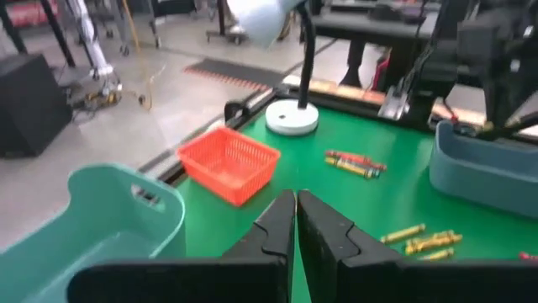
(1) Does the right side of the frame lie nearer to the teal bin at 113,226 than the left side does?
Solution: No
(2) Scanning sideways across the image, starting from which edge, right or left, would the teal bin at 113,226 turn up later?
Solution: Right
